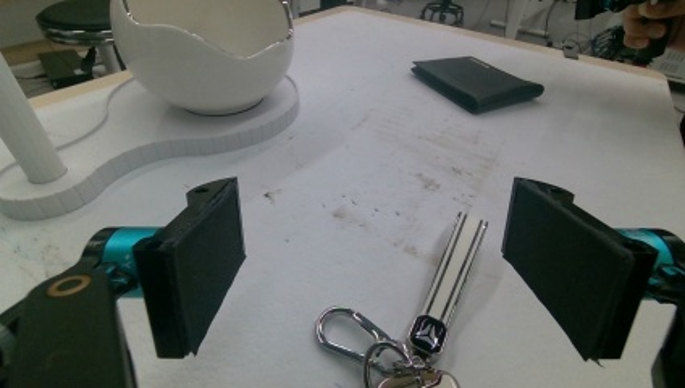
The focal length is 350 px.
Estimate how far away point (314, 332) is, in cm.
16.7
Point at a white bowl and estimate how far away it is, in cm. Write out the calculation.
Pixel: (205, 49)
Endpoints: (121, 57), (291, 57)
Apparent span = 291 - 121 = 170 px
True span: about 12.1 cm
Distance = focal length * true span / apparent span = 350 * 12.1 / 170 = 24.9 cm
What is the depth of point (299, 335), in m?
0.165
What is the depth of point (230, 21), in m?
0.319
